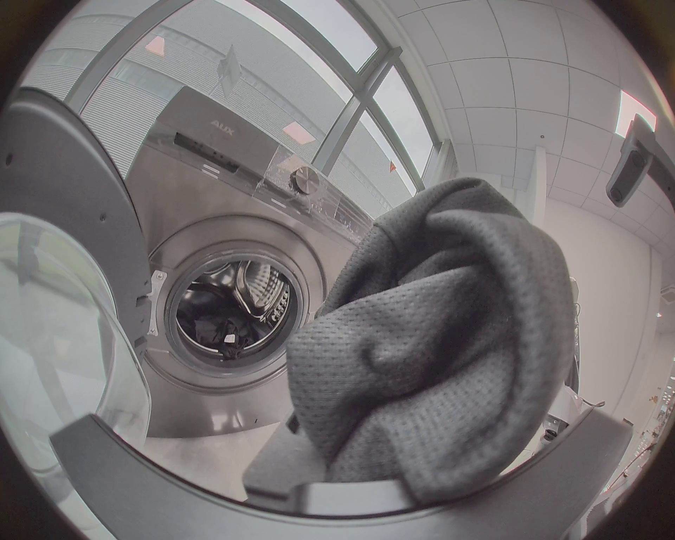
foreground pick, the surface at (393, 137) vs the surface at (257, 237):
the surface at (257, 237)
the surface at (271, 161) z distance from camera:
12 inches
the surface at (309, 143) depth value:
44 inches
